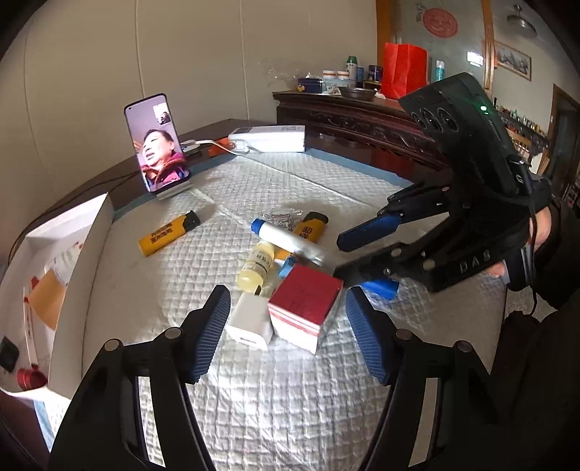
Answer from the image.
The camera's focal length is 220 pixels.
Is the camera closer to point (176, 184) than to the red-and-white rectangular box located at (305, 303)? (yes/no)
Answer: No.
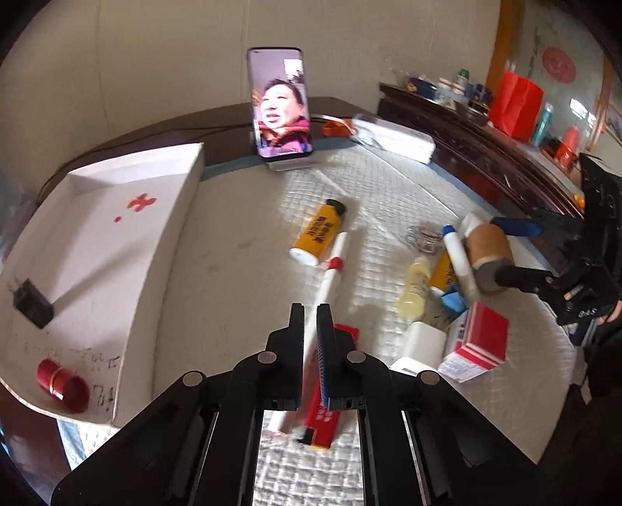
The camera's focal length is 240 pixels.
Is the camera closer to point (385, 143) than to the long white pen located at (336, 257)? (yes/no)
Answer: No.
